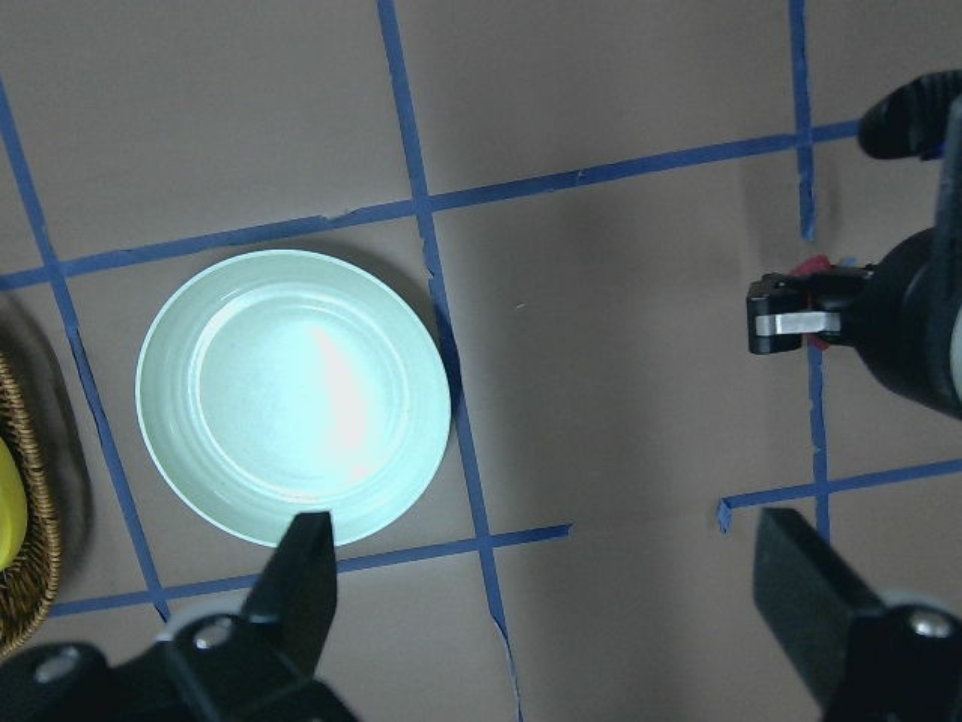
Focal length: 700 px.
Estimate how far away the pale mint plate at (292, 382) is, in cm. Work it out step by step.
True size ≈ 19.7 cm
Edge pixels: (136, 400), (448, 394)
Apparent size = sqrt((448 - 136)^2 + (400 - 394)^2) = 312 px
Depth = focal length * true size / apparent size = 700 * 19.7 / 312 = 44.2 cm
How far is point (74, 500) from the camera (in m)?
0.48
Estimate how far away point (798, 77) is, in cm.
42.2
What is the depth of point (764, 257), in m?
0.45
